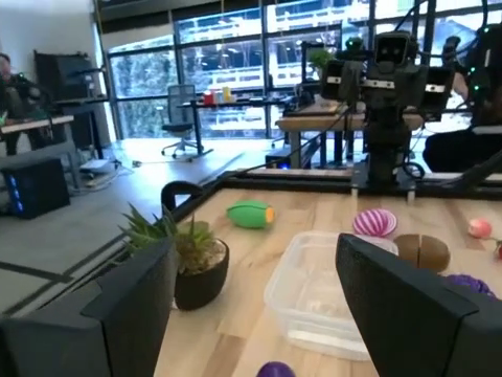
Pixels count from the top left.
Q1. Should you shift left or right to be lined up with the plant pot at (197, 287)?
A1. Left.

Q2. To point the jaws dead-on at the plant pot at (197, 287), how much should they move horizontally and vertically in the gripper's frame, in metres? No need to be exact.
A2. 0.04 metres to the left and 0.17 metres down.

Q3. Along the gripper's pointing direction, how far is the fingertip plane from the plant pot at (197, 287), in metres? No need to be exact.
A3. Approx. 0.22 metres.

